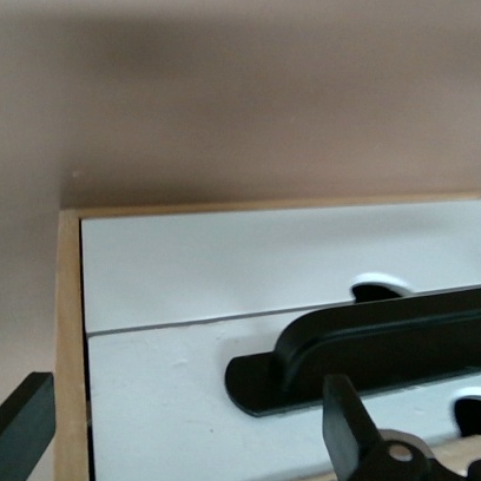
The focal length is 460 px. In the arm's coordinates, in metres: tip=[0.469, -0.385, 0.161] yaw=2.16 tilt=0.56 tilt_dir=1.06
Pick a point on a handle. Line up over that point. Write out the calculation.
Handle: pixel (404, 336)
Going straight down, the gripper lands at: (133, 177)
Gap right in the picture ≈ 0.102 m
Gap up in the picture ≈ -0.021 m
Picture right, in the arm's axes = (cos(yaw), sin(yaw)) = (cos(2.16), sin(2.16)) = (-0.556, 0.831)
Picture up, in the arm's axes = (-sin(yaw), cos(yaw)) = (-0.831, -0.556)
Move = gap right × picture right + gap up × picture up = 0.102 × (-0.556, 0.831) + (-0.021) × (-0.831, -0.556) = (-0.039, 0.096) m
Goal = tip + move = (0.469, -0.385) + (-0.039, 0.096) = (0.430, -0.289) m
Length of the move = √((-0.039)² + 0.096²) = 0.104 m
Lined up already (within 0.02 m)? 0.104 ≥ 0.02, so no
